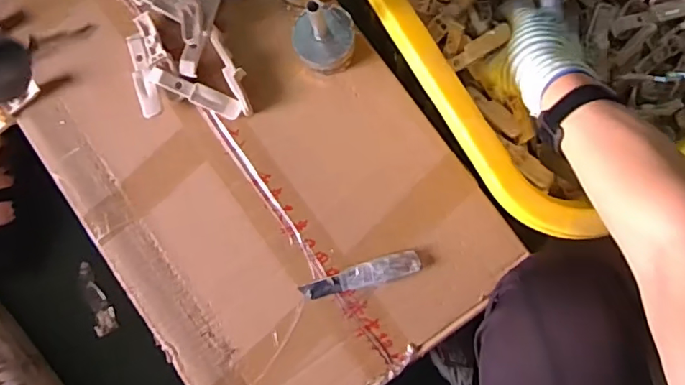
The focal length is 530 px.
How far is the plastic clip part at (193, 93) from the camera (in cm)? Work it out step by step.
Edge pixels: (149, 72), (241, 113)
Actual span ≈ 10.6 cm
Span in the image = √((241 − 149)² + (113 − 72)²) = 101 px
Distance from the camera = focal length × actual span ÷ span in the image = 530 × 10.6 ÷ 101 = 55.6 cm
